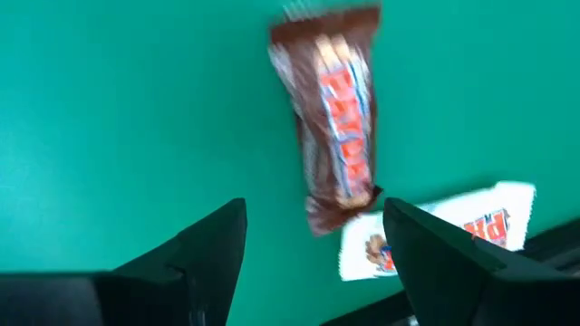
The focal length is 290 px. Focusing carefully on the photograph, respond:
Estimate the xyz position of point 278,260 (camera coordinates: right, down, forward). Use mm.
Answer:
(-6, 57, 168)

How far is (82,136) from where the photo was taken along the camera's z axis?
0.432 ft

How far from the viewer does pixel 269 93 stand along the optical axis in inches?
5.26

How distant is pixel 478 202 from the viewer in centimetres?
15.6

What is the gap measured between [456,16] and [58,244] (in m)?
0.222

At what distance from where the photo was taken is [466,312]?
66 mm

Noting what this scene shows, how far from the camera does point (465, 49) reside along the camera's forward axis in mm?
135

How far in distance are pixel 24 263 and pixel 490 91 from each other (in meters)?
0.253

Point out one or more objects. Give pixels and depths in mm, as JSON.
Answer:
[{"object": "brown bar", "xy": [334, 114], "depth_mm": 122}]

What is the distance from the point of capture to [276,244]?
0.164m

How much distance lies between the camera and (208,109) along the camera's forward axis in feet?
0.437

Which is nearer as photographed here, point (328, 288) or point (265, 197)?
point (265, 197)

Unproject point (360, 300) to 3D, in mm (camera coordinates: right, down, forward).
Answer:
(45, 88, 186)

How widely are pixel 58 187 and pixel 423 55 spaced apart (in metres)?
0.183

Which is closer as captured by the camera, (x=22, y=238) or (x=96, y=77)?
(x=96, y=77)

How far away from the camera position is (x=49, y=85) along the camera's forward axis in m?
0.123

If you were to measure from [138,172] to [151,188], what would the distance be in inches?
0.40

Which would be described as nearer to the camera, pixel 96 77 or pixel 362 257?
pixel 96 77
